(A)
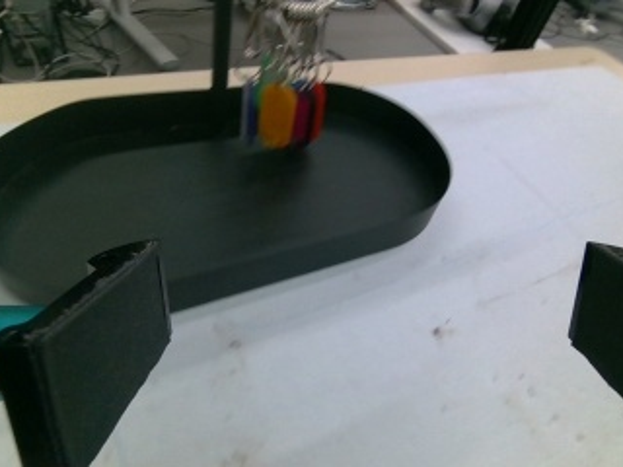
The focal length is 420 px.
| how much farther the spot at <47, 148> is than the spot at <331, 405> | 6.8 centimetres |
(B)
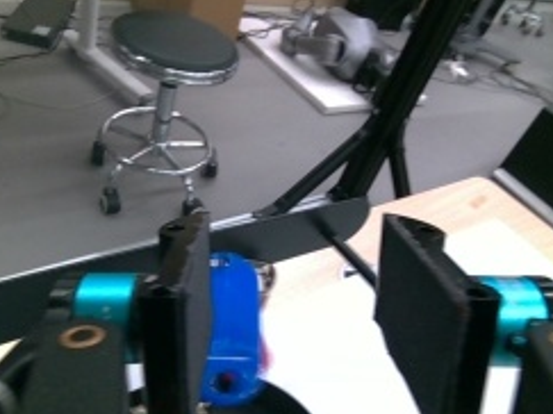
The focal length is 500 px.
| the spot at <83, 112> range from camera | 165.7 centimetres |
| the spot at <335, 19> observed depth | 232.5 centimetres |
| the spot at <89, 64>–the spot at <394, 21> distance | 220.6 centimetres |
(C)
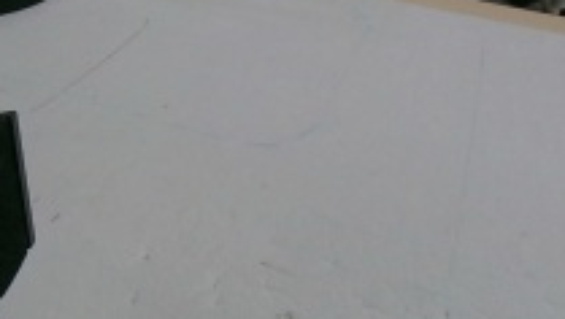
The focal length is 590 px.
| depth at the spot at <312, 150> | 27.6 centimetres |
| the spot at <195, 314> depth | 20.1 centimetres |
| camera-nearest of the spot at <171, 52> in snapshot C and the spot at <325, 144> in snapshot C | the spot at <325, 144> in snapshot C |
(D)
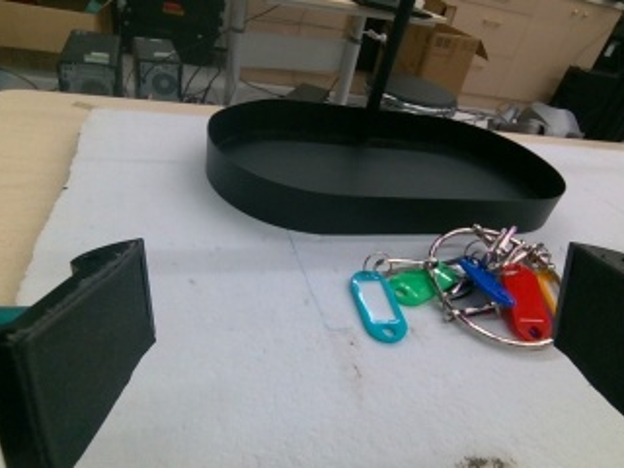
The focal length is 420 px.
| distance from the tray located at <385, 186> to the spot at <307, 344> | 18.4 centimetres |
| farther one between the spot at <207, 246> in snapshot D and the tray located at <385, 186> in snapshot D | the tray located at <385, 186> in snapshot D |
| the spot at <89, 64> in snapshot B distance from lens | 186.4 centimetres |
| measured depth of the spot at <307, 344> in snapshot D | 19.8 centimetres |
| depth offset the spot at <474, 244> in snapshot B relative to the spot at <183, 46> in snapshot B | -62.7 centimetres |
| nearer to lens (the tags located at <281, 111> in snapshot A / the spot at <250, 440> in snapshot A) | the spot at <250, 440> in snapshot A |
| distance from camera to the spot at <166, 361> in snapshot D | 17.6 centimetres |
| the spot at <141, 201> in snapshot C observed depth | 24.0 centimetres |
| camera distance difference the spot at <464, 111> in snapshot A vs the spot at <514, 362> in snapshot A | 17.7 centimetres |
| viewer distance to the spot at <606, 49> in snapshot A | 250.2 centimetres |
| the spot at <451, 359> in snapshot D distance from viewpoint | 20.8 centimetres |
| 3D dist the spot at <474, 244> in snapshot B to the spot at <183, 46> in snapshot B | 88.0 centimetres |
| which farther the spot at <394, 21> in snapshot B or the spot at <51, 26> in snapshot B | the spot at <394, 21> in snapshot B |
